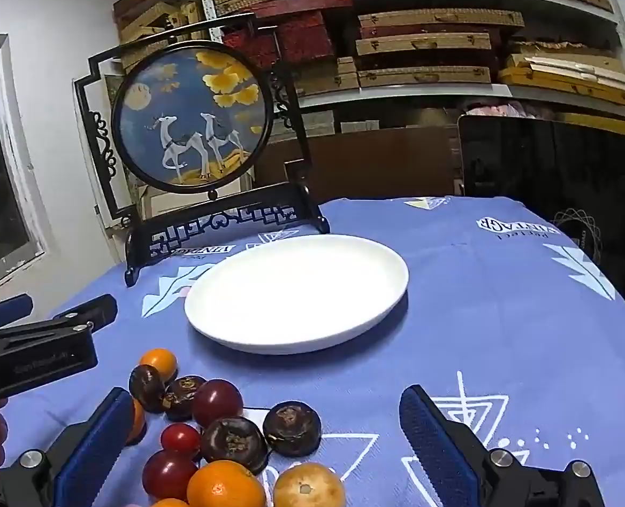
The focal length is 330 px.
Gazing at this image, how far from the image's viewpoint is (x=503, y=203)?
62.7cm

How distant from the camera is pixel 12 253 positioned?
38.33 inches

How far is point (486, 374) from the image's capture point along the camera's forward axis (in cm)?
23.2

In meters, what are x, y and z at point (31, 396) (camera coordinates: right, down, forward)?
(-0.326, 0.159, 0.253)

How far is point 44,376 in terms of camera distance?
10.2 centimetres

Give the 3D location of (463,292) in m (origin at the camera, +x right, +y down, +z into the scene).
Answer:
(0.174, 0.040, 0.349)

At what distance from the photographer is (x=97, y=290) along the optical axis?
20.70 inches

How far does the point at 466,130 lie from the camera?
103.3 cm

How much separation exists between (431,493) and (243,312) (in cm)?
28.0

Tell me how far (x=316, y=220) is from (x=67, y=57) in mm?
1597

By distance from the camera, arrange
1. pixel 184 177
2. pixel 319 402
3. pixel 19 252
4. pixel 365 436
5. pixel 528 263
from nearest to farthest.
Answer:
pixel 365 436
pixel 319 402
pixel 528 263
pixel 184 177
pixel 19 252

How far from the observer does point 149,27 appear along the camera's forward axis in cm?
124.8

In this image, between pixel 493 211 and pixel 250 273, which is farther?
pixel 493 211

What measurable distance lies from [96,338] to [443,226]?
0.570 m

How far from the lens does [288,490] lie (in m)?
0.143

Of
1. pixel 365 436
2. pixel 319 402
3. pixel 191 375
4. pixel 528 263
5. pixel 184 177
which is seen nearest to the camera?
pixel 365 436

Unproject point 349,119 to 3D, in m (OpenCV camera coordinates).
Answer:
(0.163, -0.560, 1.292)

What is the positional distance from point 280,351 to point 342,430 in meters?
0.088

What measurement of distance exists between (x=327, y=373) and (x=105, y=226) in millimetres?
1547

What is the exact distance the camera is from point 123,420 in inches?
3.44

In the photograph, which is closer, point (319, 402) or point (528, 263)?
point (319, 402)

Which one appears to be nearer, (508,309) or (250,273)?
(508,309)

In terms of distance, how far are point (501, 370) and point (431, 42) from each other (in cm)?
122.0
